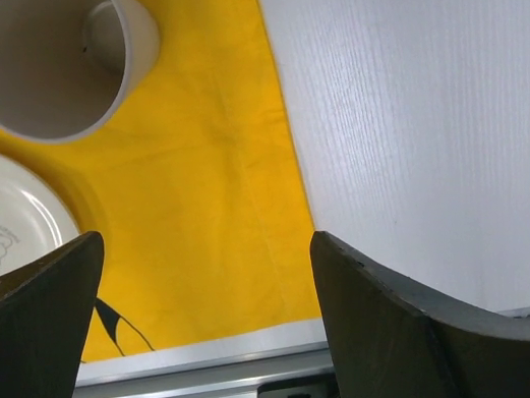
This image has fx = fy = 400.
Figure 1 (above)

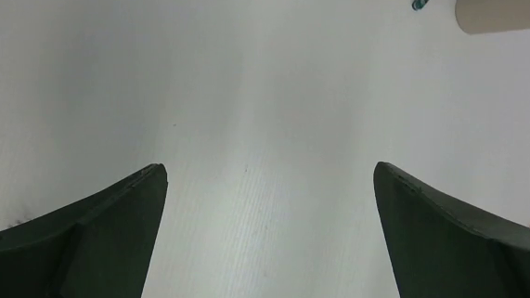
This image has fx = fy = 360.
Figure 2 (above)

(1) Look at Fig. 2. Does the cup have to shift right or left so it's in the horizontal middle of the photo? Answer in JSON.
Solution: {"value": "left"}
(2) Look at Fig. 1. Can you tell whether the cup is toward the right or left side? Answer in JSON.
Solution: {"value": "left"}
